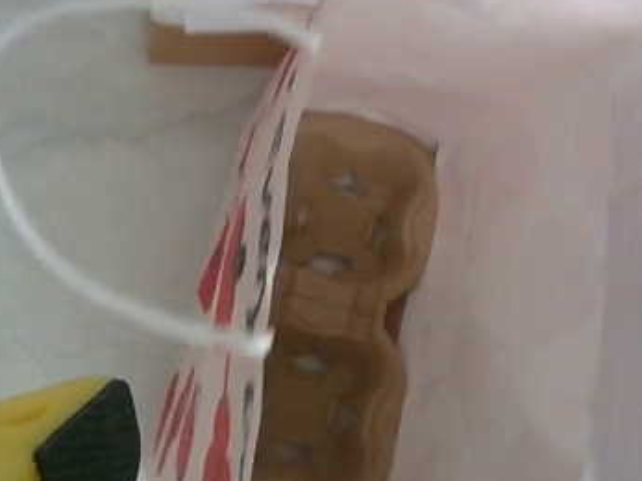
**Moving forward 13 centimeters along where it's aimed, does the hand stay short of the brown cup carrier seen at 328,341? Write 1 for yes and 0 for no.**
1

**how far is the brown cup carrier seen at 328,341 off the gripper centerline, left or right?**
Should be 3.4 centimeters left.

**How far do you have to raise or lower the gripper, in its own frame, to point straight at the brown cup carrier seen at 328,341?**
Go 20.0 centimeters down.

